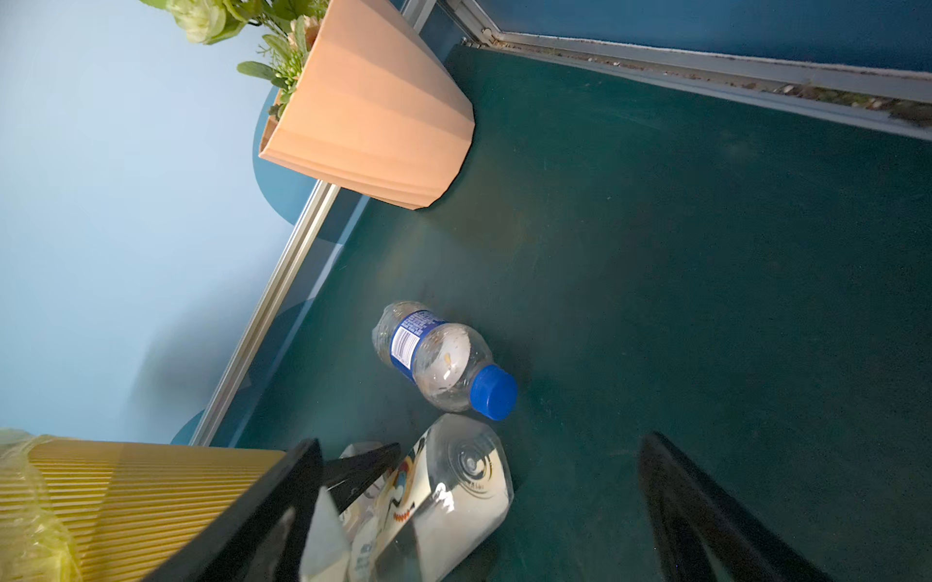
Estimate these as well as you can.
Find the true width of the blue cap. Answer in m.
About 0.032 m
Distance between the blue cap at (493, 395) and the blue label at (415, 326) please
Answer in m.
About 0.092 m
